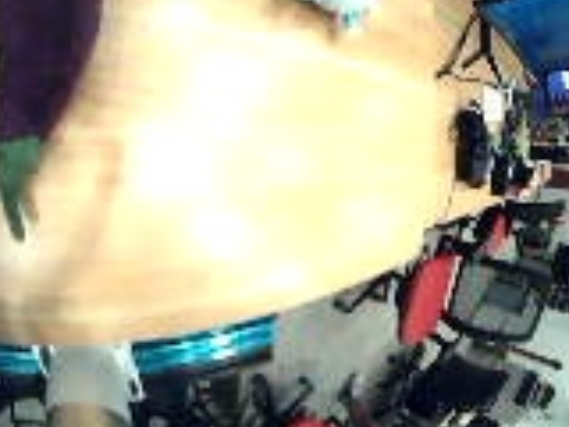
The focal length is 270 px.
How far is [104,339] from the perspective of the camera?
0.795 feet

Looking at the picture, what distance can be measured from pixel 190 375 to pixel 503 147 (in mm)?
1270

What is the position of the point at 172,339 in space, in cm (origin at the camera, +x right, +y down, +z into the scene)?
(-15.5, 18.5, 35.8)

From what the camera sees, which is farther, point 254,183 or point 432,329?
point 432,329

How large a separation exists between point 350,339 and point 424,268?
96.5 cm

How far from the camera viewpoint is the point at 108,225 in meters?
0.219

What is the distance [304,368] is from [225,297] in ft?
5.419

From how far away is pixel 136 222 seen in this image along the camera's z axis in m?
0.232

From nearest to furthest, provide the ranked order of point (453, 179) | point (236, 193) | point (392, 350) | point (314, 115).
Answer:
point (236, 193), point (314, 115), point (453, 179), point (392, 350)

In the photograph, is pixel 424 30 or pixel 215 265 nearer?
pixel 215 265

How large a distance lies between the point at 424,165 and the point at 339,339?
5.328 feet

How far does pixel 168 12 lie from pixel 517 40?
2.907ft

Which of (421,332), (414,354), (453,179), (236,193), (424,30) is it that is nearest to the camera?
(236,193)

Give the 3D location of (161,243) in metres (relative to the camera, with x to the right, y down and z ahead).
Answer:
(-0.117, 0.033, 0.250)

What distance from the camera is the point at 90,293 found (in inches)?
8.85

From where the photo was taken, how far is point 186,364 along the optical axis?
1.261ft

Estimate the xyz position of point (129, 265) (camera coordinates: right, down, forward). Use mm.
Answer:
(-146, 55, 239)

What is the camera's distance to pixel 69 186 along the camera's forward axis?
0.191 metres

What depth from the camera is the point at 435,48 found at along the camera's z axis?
18.67 inches

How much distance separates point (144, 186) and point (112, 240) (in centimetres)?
5.9

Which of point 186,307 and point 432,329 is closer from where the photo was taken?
point 186,307

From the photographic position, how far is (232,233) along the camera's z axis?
0.940 ft

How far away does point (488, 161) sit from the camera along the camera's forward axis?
0.755 metres
